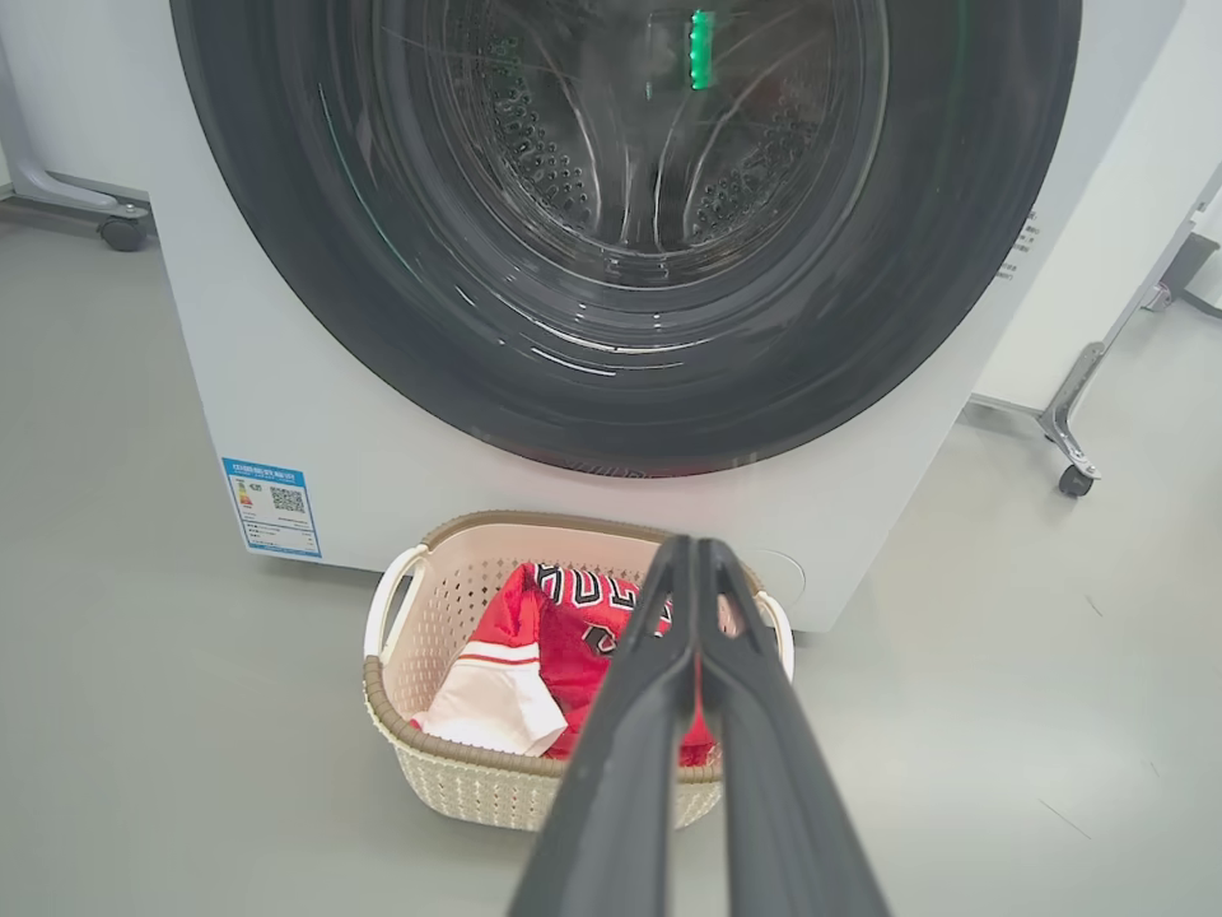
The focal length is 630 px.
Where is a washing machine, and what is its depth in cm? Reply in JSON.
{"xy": [609, 250], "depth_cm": 43.7}
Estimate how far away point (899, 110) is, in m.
0.342
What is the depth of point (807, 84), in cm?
36.0
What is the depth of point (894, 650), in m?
0.673
